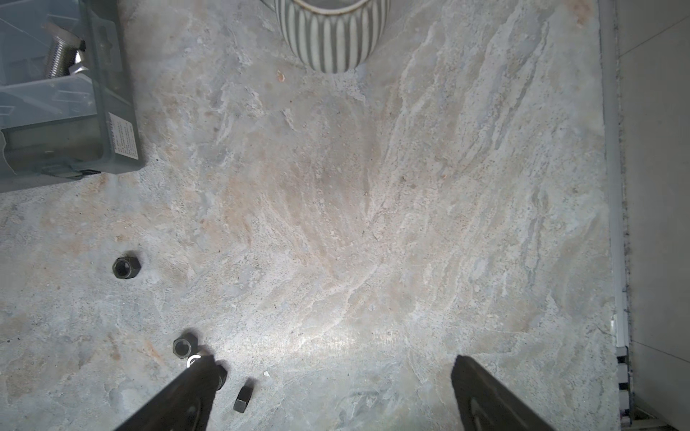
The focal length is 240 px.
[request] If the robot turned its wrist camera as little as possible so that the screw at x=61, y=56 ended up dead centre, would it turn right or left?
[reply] left
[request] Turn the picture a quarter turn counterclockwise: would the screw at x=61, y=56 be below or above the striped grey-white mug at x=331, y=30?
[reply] below
